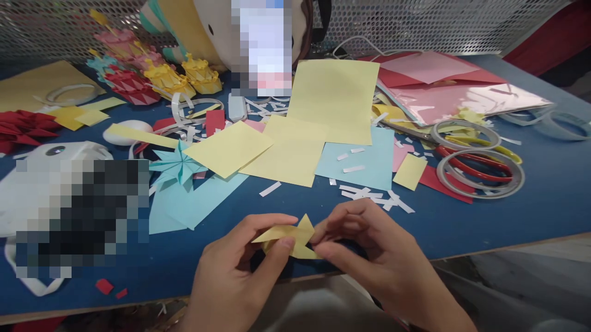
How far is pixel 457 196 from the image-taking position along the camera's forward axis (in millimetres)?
191

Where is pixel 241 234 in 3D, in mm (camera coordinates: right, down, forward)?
(-38, 65, 105)

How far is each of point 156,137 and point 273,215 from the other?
0.243 meters

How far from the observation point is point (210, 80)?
282mm

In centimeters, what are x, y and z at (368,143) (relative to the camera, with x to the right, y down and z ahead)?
(12.3, -5.1, 23.9)

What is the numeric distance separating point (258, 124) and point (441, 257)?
0.328 m

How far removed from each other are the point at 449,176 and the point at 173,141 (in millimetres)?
412

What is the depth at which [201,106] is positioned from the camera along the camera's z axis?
0.948 feet

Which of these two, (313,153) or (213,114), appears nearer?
(313,153)

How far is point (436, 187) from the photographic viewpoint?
19.8 centimetres

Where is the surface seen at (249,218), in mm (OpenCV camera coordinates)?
(-34, 53, 111)

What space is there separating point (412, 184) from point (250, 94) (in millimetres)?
369

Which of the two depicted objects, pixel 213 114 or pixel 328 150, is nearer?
pixel 328 150

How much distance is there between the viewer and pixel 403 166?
8.45 inches

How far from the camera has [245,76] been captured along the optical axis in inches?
12.50

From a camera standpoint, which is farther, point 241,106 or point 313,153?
point 241,106

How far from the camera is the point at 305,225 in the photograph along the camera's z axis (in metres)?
0.130

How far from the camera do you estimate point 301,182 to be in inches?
7.88

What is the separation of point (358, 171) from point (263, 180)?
0.137m

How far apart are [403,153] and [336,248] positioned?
216mm

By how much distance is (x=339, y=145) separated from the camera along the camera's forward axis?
0.236m
